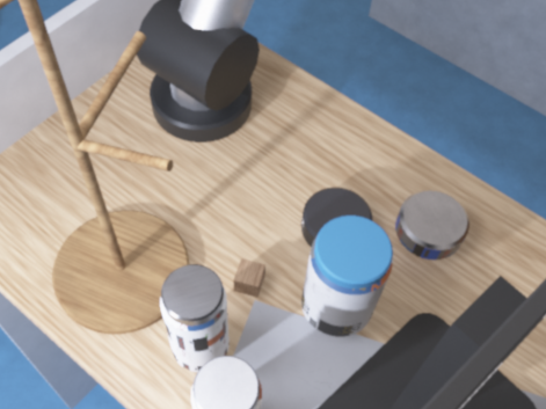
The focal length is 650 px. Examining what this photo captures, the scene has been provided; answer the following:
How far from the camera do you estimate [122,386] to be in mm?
696

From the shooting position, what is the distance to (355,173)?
0.86 m

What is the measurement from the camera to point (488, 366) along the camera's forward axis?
209 mm

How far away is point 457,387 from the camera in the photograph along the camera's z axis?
0.20 m

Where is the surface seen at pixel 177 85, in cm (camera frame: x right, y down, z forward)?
(-11.9, -14.9, 81.0)

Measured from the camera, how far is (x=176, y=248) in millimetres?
772

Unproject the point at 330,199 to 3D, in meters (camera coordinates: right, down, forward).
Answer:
(0.071, -0.006, 0.793)

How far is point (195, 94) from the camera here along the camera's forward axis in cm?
79.5

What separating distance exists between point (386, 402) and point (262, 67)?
50.8cm

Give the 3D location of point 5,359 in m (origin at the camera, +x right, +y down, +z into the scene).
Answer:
(-0.661, 0.383, 1.599)

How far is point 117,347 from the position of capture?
71.9cm

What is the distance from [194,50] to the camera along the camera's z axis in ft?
2.52

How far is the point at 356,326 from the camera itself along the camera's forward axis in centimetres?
70.9

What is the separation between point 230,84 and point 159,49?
0.315ft
